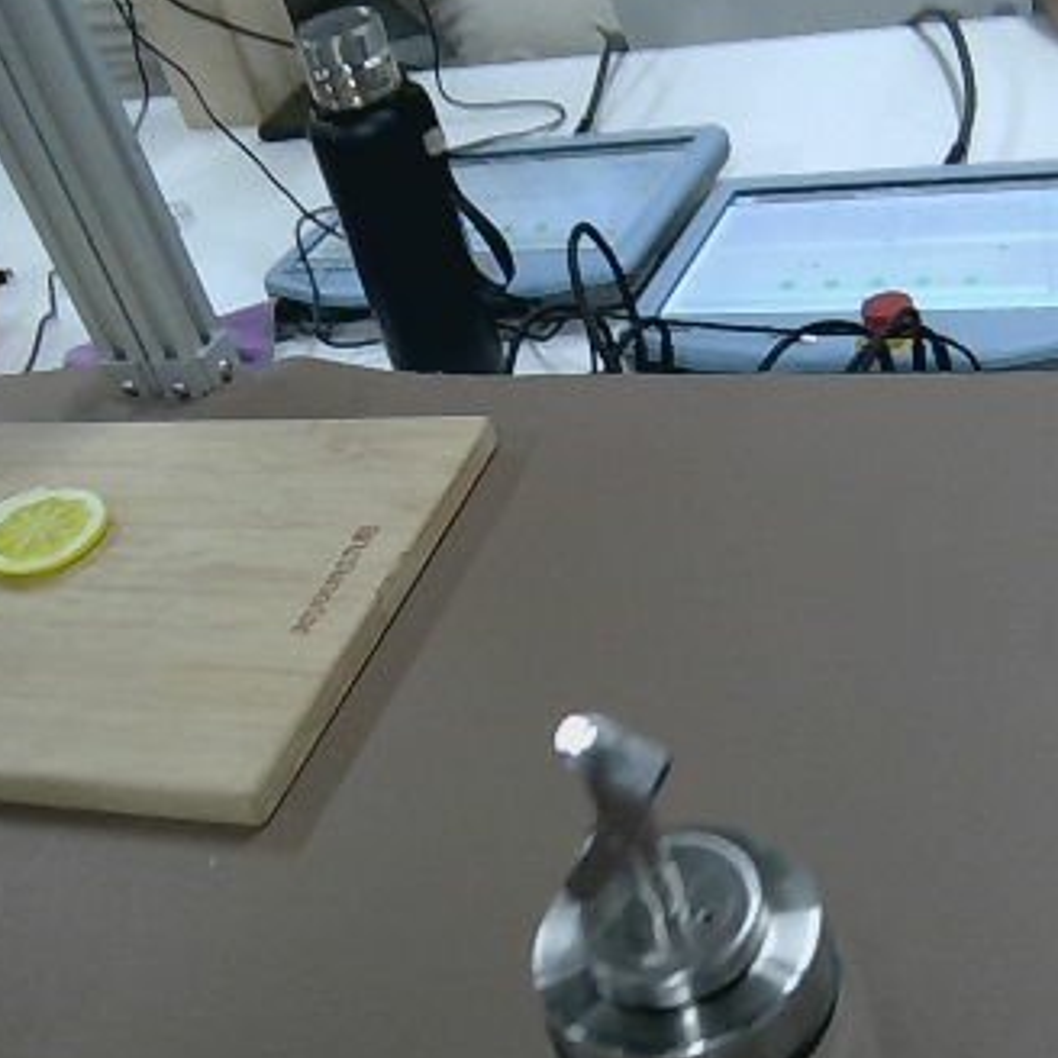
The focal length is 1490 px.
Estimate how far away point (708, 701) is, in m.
0.542
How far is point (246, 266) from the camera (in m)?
1.170
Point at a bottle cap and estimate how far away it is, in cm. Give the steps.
Location: (688, 975)
Endpoints: (551, 906), (827, 935)
Apparent size = sqrt((827 - 551)^2 + (935 - 906)^2) = 278 px
Real size: about 4.8 cm
Distance from the camera = focal length * real size / apparent size = 1490 * 4.8 / 278 = 25.7 cm
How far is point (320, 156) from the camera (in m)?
0.848
